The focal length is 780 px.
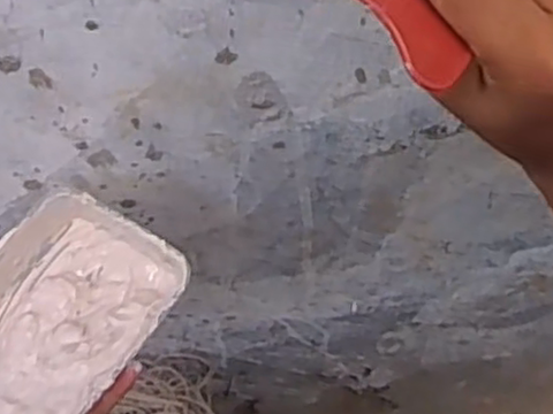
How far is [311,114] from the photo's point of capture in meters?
0.518

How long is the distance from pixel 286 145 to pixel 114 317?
0.540 feet

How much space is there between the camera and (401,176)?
1.989 feet

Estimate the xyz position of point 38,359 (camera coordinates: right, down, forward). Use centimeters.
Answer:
(-14.8, 9.5, 49.3)

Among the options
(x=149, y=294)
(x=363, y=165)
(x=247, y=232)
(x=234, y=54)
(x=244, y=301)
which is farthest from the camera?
(x=244, y=301)

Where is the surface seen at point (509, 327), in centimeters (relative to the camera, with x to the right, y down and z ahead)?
(28.9, 14.9, 96.2)

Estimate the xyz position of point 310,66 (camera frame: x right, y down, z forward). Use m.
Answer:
(0.021, -0.086, 0.476)

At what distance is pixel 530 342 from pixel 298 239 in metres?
0.481

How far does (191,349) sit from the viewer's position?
0.885 meters

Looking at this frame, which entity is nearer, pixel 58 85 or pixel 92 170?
pixel 58 85

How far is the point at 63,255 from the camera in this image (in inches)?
21.22

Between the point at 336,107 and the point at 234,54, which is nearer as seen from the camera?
the point at 234,54

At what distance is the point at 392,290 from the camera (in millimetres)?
803

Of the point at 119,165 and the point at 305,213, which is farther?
the point at 305,213

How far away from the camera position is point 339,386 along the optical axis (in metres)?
1.108

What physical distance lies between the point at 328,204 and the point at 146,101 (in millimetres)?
198

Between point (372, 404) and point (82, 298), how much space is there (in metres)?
0.784

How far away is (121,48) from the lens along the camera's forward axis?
44.2 centimetres

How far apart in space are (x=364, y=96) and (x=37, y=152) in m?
0.218

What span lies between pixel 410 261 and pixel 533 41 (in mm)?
520

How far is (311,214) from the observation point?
2.105 ft

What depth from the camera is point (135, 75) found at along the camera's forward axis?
46.4 cm

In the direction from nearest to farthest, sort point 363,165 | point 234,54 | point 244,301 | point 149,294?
point 234,54 < point 149,294 < point 363,165 < point 244,301
